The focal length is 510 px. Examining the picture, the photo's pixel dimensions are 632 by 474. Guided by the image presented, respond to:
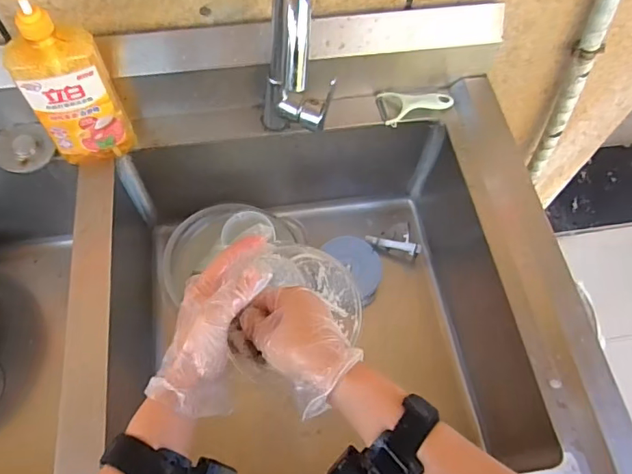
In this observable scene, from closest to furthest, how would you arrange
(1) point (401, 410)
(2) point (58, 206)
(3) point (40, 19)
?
(1) point (401, 410) → (3) point (40, 19) → (2) point (58, 206)

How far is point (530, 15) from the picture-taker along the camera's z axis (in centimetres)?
77.7

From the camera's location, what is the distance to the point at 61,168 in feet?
2.549

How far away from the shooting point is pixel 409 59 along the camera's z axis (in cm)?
79.7

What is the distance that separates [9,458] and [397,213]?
2.651 ft

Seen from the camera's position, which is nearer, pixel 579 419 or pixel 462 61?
pixel 579 419

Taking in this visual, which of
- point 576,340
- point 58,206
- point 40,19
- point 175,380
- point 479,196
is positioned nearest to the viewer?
point 175,380

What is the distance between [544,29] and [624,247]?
99.8 centimetres

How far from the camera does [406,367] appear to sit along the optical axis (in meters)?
0.881

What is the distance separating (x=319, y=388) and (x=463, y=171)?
1.533ft

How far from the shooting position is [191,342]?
397 mm

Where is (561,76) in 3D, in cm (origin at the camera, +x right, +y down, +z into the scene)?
(43.6, -28.5, 89.6)

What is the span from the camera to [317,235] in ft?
3.246

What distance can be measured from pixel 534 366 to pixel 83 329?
0.548 meters

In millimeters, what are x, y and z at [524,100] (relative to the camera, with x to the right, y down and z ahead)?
(394, -257, 957)

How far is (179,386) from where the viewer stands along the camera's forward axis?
391 millimetres

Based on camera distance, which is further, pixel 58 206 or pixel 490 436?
pixel 58 206

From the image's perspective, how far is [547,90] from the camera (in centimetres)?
93.3

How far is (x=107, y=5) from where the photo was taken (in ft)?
2.143

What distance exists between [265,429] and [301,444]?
64 mm

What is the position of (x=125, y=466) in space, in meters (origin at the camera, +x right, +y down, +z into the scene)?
(-0.132, 0.160, 0.353)

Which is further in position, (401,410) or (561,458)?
(561,458)

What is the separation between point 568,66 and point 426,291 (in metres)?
0.460
